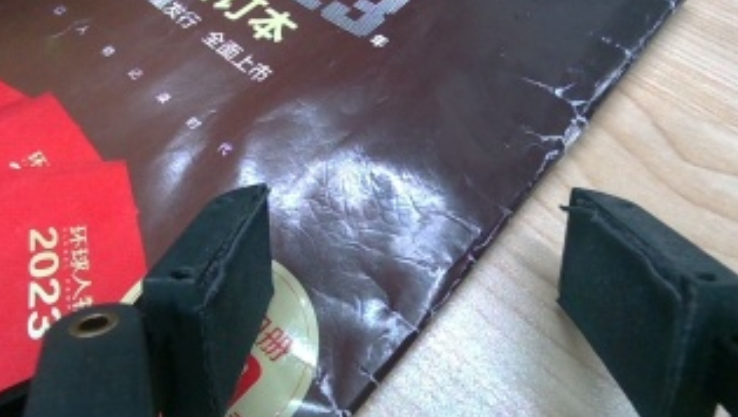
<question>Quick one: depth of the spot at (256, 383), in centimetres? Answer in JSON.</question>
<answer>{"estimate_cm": 10.2}</answer>
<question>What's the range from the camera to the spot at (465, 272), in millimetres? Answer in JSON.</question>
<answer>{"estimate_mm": 112}</answer>
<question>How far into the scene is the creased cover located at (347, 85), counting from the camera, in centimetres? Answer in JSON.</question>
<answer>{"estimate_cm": 13.9}</answer>
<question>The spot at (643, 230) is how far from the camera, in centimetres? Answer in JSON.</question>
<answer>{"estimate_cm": 7.5}</answer>
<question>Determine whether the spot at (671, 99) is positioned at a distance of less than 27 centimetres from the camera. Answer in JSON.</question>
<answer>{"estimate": true}</answer>
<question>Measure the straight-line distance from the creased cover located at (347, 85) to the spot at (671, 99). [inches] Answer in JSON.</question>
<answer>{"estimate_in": 3.5}</answer>
